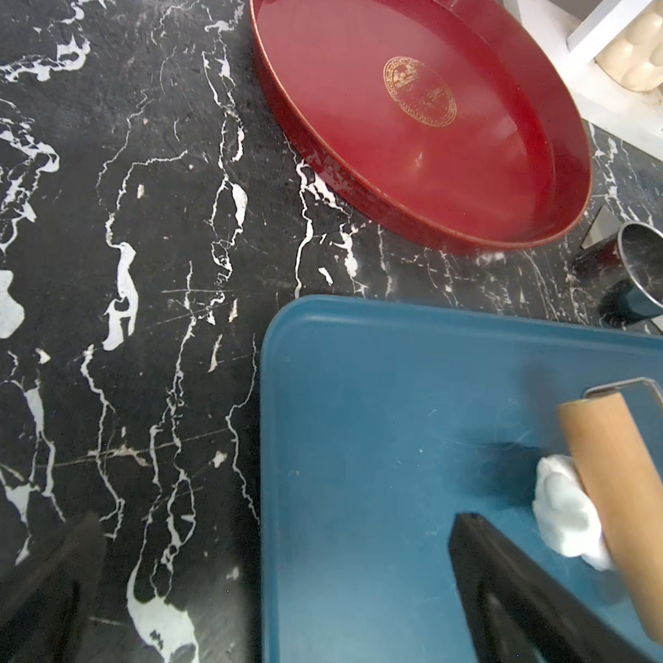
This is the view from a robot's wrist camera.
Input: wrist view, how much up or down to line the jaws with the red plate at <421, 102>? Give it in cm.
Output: up by 10.3
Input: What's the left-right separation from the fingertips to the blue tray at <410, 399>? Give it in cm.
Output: right by 7.2
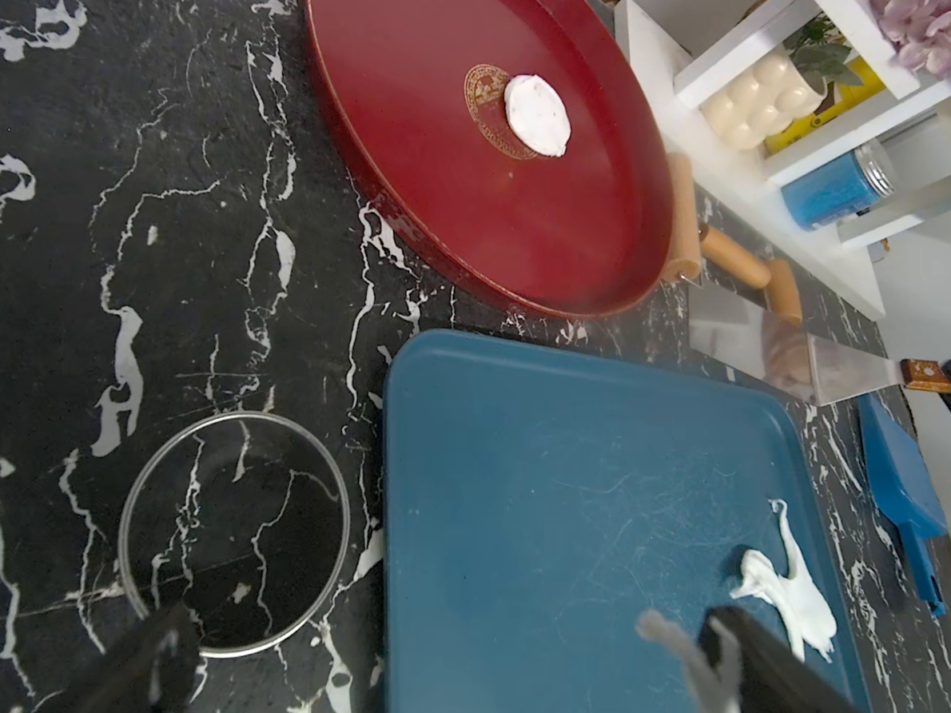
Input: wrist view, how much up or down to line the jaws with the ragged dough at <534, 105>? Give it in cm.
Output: up by 5.0
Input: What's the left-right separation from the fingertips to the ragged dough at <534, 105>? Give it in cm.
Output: right by 6.0
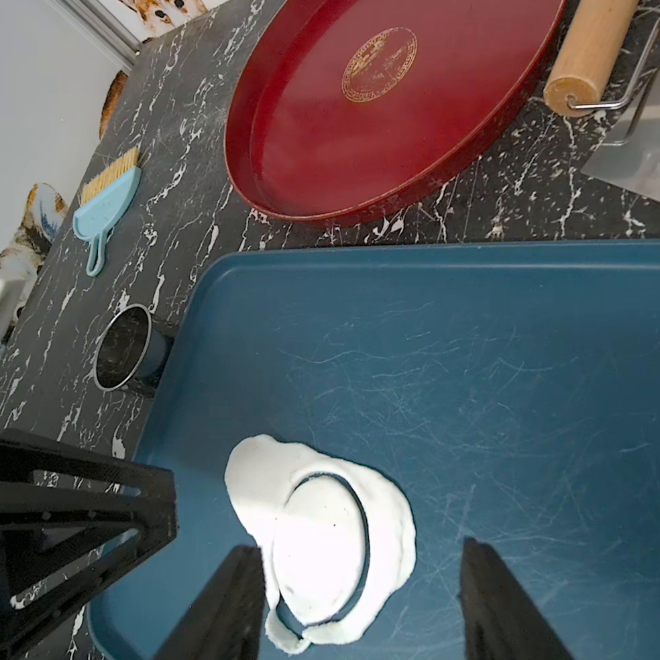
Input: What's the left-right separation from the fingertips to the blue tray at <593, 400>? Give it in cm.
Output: right by 10.2
